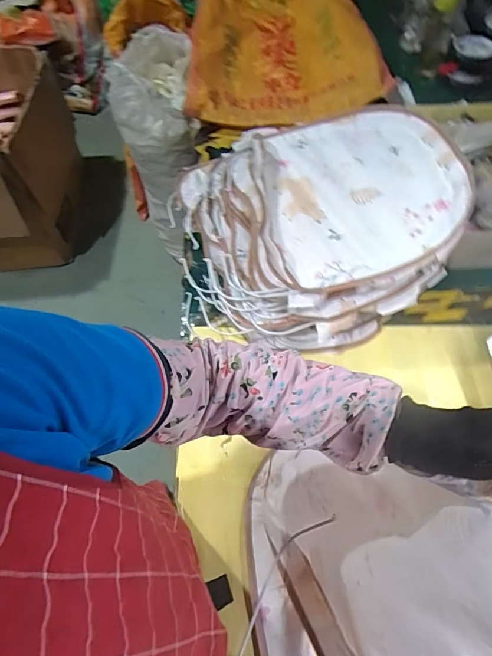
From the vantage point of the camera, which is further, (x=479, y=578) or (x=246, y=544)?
(x=246, y=544)

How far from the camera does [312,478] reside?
0.526 metres

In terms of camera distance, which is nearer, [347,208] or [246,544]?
[246,544]

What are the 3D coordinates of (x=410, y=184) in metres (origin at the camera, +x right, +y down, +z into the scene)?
(0.285, -0.249, 0.701)

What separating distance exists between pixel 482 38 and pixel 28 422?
1513mm

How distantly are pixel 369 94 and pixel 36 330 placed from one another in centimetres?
111.3

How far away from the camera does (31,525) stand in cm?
19.9

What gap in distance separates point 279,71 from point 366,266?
893mm

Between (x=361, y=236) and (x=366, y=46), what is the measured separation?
0.779m

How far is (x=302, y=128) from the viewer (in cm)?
80.5

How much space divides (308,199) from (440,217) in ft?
0.736

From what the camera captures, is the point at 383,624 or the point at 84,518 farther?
the point at 383,624

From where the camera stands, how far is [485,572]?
1.014 feet

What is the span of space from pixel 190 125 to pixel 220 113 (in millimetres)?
95

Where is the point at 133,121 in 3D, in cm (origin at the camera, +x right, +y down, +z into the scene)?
(-34.1, -62.8, 122.5)

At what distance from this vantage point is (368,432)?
33.3 centimetres

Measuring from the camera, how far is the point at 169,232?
1644 mm

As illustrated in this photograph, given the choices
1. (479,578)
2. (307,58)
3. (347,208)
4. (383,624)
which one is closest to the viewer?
(479,578)

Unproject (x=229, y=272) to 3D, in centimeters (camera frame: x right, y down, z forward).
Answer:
(-3.0, -10.4, 75.6)

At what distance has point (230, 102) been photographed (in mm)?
1134

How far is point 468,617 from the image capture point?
0.324 metres

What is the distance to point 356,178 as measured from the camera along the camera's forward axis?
73.0cm

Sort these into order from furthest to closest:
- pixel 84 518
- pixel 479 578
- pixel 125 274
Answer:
pixel 125 274 > pixel 479 578 > pixel 84 518
